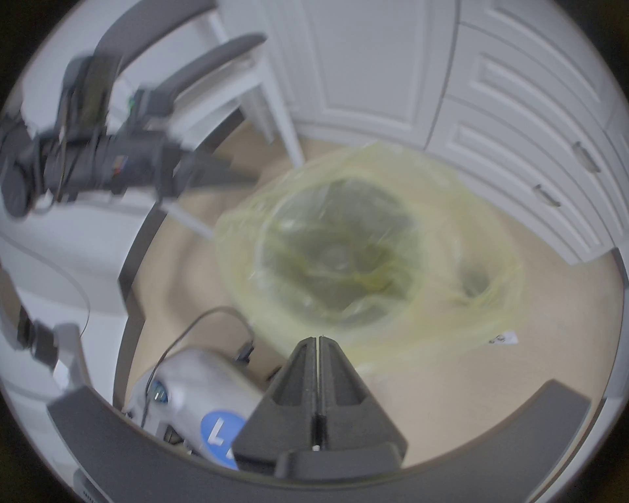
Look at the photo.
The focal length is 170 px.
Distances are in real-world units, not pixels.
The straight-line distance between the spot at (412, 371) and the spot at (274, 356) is 36 centimetres.
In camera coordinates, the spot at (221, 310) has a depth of 48 centimetres.
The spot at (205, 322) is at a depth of 48 centimetres.
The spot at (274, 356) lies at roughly 40 centimetres from the camera.
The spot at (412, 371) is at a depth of 33 centimetres.
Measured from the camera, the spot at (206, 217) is 63 centimetres away.
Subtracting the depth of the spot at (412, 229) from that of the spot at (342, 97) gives 18 centimetres.
